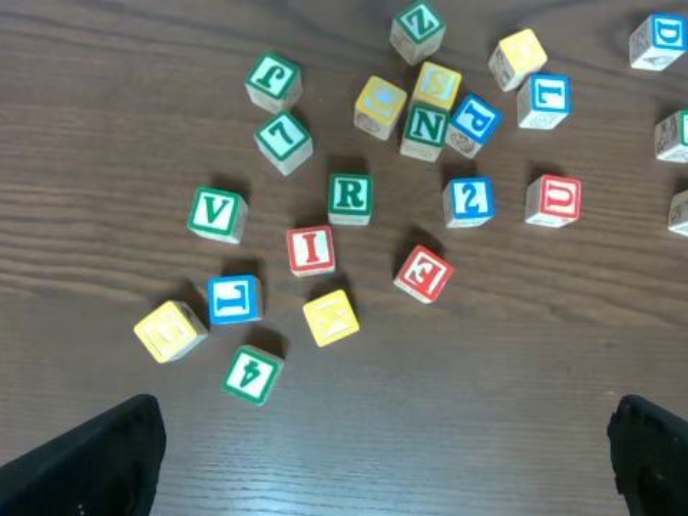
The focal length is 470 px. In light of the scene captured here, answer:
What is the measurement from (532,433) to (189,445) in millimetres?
246

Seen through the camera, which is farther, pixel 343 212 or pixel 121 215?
pixel 121 215

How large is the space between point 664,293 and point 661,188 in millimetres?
87

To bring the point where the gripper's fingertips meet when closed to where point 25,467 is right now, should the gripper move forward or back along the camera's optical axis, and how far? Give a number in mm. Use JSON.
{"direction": "back", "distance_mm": 26}

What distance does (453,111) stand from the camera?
14.48 inches

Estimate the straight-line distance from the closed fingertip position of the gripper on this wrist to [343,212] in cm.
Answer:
24.0

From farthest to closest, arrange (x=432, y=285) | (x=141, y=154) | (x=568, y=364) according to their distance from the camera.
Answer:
(x=141, y=154)
(x=568, y=364)
(x=432, y=285)

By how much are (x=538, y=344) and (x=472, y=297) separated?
62 millimetres

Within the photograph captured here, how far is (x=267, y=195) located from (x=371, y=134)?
94mm

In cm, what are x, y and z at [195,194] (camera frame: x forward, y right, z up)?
(35.8, -11.0, 4.8)

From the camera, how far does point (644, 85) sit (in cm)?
37.4

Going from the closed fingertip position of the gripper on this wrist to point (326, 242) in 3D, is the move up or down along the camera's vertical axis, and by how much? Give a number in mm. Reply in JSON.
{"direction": "up", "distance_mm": 44}

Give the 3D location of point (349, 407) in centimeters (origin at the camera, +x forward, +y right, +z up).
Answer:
(33.6, 0.4, -10.8)

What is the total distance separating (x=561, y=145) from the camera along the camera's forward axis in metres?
0.37

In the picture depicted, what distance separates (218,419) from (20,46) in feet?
1.05

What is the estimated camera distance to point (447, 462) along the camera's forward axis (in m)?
0.33

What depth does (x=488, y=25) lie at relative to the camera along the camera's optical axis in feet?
1.25

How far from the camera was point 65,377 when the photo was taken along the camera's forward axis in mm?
338

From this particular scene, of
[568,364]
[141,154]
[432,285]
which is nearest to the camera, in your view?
[432,285]

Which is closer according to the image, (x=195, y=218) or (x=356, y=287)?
(x=195, y=218)

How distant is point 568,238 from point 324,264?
0.636ft

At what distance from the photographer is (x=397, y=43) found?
367mm

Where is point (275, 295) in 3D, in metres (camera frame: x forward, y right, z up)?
(0.347, -0.049, -0.028)

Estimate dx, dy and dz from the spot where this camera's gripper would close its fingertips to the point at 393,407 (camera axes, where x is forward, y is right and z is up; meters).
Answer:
(0.241, 0.029, -0.075)

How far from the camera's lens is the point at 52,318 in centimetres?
34.4

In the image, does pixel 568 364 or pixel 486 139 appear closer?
pixel 568 364

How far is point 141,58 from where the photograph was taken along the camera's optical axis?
1.226 feet
